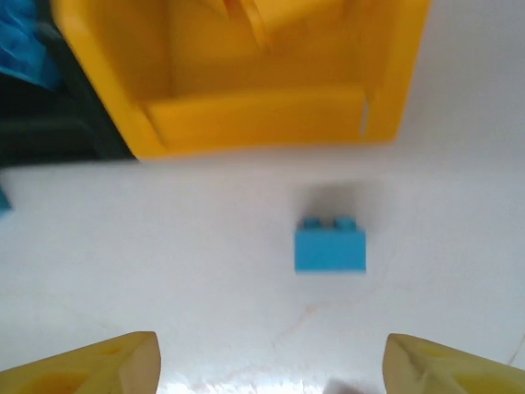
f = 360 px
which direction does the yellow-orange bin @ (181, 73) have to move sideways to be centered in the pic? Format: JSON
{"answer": "right"}
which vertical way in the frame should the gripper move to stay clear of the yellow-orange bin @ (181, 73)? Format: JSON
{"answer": "down"}
